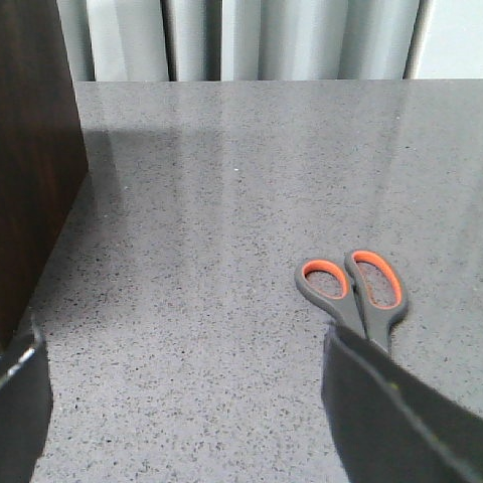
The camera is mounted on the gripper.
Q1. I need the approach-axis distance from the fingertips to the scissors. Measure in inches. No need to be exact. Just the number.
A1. 8

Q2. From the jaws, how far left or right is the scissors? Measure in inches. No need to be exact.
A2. 5 to the right

